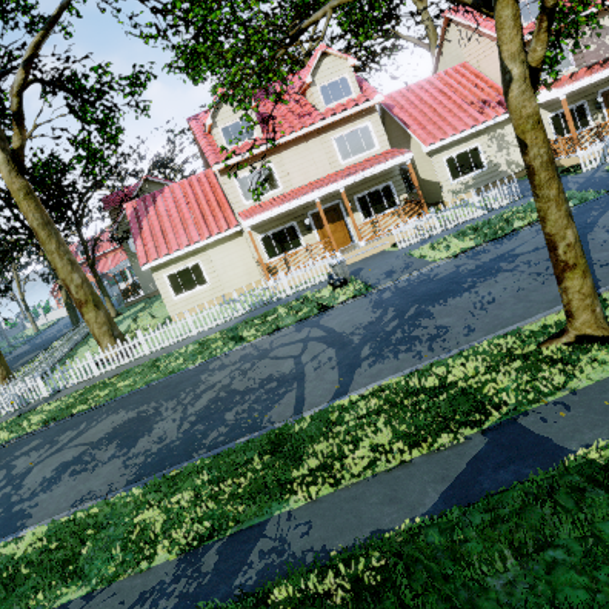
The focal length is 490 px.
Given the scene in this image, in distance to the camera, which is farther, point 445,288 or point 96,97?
point 96,97

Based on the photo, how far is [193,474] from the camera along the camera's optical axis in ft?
29.5

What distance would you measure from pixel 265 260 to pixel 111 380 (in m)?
9.36

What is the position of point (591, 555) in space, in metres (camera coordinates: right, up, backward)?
(2.51, -2.24, -5.00)

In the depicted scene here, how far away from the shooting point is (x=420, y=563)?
5.52 m

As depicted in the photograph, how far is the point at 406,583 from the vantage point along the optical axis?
17.3ft

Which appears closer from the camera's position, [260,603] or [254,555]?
[260,603]

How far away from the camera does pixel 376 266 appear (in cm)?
1991

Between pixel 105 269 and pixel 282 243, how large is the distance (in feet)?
191

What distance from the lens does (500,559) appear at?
5.22m

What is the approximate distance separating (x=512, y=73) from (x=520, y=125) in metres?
0.77

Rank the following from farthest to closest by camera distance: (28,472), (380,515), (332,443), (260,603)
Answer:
(28,472) > (332,443) > (380,515) > (260,603)

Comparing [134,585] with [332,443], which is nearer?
[134,585]

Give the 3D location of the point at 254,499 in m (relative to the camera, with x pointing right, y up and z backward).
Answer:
(-0.82, -2.96, -7.65)

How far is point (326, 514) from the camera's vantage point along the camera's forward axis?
675cm

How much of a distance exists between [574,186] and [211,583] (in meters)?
19.9

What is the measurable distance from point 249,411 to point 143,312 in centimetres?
2431

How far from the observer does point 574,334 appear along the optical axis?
8914 millimetres

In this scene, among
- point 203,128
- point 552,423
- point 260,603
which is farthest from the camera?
point 203,128

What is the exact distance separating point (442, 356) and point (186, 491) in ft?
18.5

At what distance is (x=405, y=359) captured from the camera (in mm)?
10957

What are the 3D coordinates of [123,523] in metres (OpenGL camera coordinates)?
(-3.14, -3.76, -8.28)

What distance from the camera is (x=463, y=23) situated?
26862 millimetres
